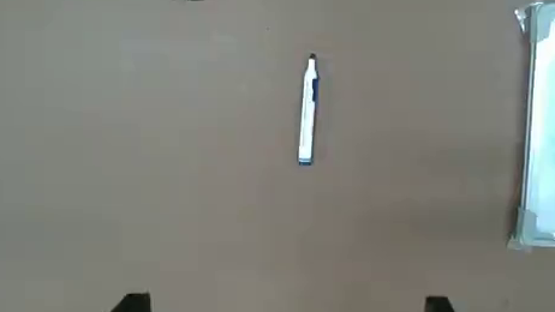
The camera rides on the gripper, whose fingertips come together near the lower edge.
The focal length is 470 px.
the white marker along-axis offset from fingertips: 43.1 cm
